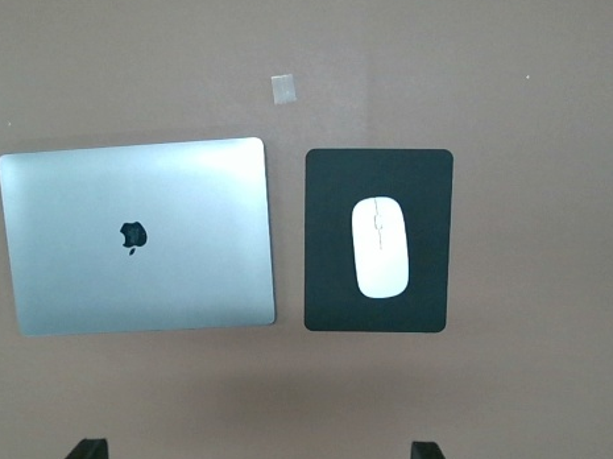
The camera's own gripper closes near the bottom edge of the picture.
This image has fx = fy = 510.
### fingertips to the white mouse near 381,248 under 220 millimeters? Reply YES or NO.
NO

